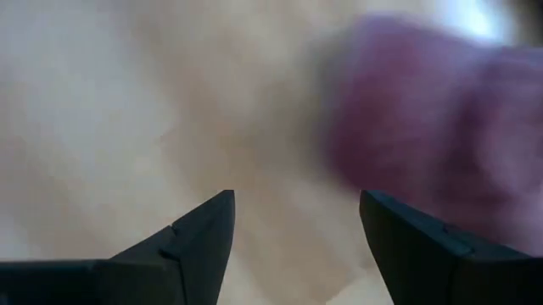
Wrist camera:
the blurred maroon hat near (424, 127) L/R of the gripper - right
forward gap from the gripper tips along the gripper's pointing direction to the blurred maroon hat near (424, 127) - 6.7 centimetres
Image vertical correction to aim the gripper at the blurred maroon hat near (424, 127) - up
